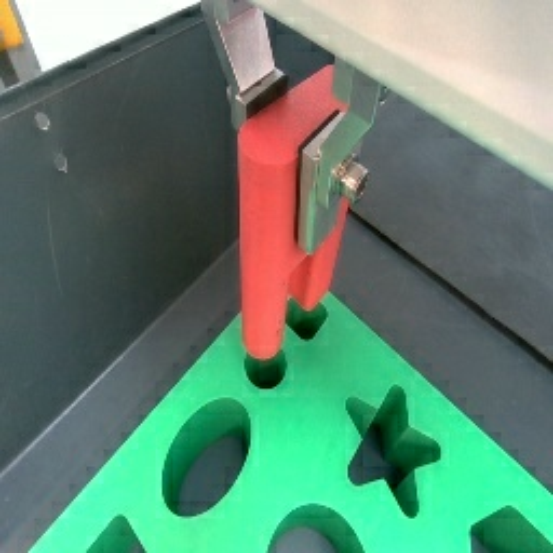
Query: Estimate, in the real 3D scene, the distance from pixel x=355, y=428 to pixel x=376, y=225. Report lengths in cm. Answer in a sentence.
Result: The vector from pixel x=355, y=428 to pixel x=376, y=225 has a length of 18.3cm.
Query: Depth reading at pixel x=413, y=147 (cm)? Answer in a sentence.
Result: Relative to the camera, pixel x=413, y=147 sits at a depth of 31.6cm.
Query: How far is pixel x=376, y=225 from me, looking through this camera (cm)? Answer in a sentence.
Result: The z-distance from the camera to pixel x=376, y=225 is 33.5cm.
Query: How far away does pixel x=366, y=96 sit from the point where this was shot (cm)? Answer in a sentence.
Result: In camera coordinates, pixel x=366, y=96 has a depth of 9.9cm.
